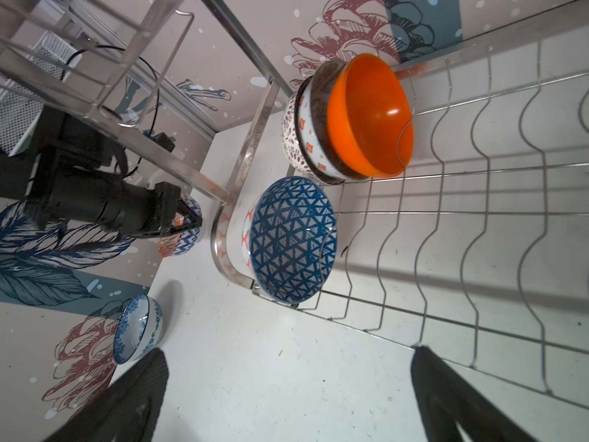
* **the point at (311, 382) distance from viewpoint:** 29 centimetres
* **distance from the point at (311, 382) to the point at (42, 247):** 59 centimetres
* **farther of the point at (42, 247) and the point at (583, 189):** the point at (42, 247)
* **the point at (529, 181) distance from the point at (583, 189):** 3 centimetres
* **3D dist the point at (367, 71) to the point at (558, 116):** 19 centimetres
